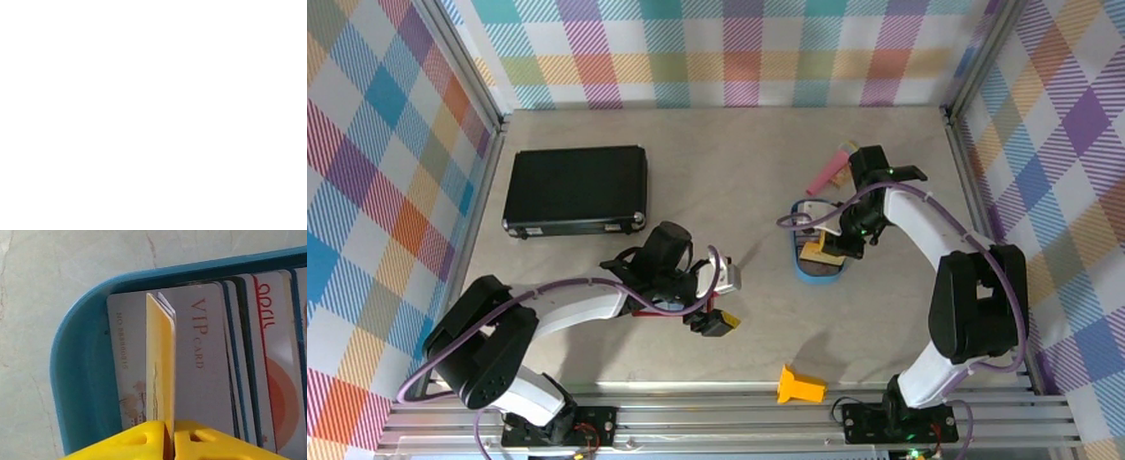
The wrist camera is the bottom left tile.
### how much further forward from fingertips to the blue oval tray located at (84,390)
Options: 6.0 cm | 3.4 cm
6.0 cm

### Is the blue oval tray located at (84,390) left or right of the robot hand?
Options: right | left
left

